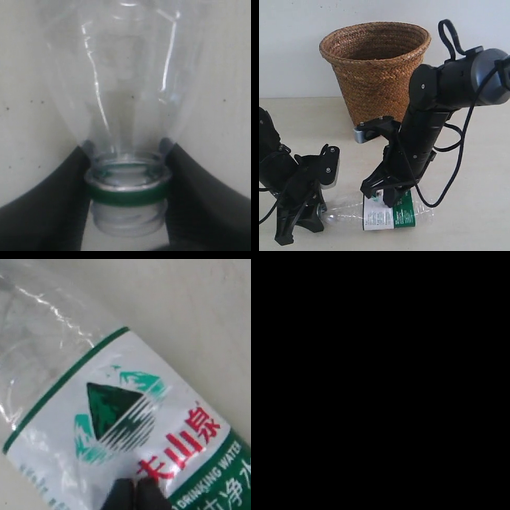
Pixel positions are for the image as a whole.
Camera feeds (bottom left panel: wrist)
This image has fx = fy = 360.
Is the bottle at (128, 408) within 2 inches of the gripper's line of approach? Reply YES or NO.
YES
